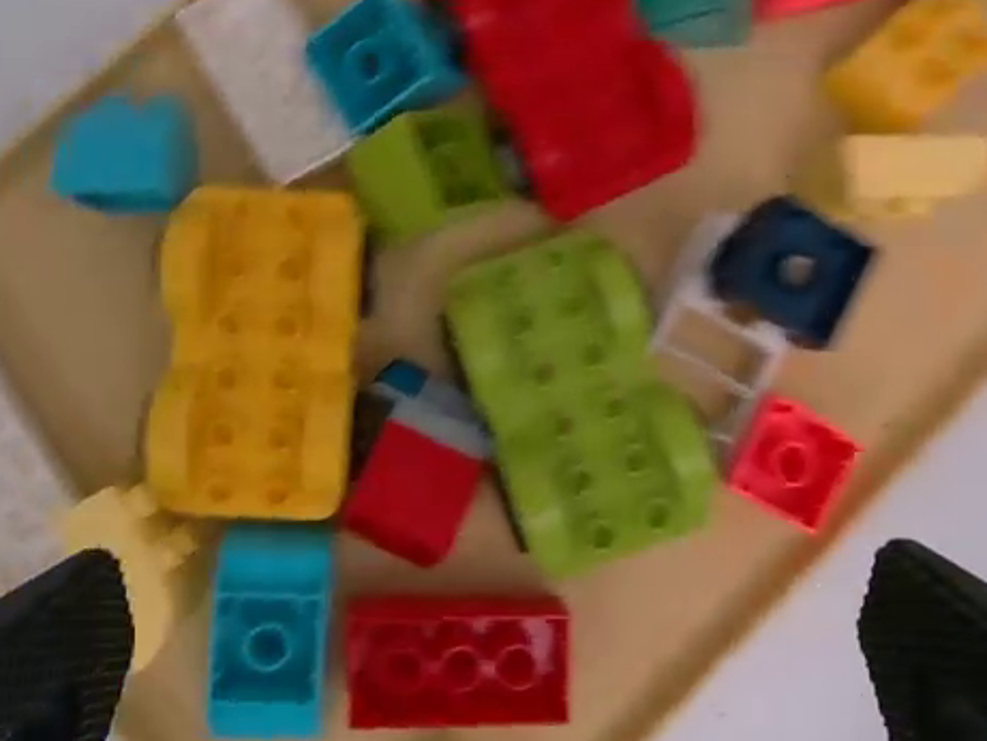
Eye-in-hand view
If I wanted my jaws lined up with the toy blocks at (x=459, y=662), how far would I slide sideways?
Left: 0.4 in.
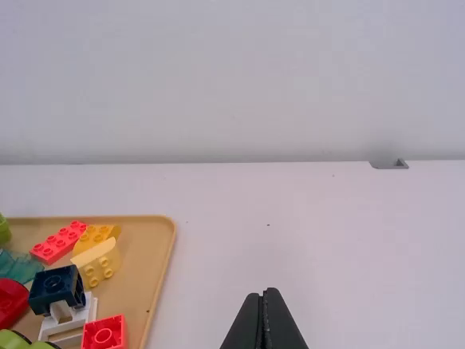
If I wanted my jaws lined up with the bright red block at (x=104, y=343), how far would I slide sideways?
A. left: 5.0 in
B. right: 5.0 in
A
